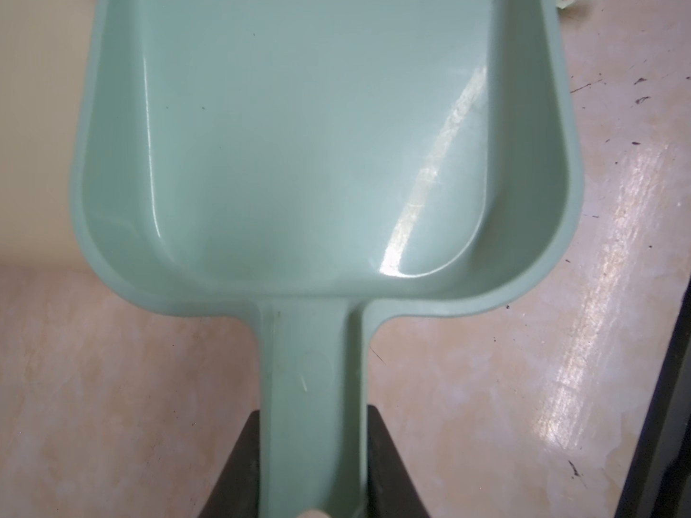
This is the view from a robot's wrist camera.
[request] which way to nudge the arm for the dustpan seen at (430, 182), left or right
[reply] right
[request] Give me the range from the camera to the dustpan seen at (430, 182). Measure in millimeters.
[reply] around 108 mm
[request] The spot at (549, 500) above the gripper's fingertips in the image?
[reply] no
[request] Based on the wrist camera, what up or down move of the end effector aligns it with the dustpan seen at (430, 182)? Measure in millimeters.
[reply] up 58 mm
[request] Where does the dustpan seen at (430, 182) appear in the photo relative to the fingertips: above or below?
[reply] above
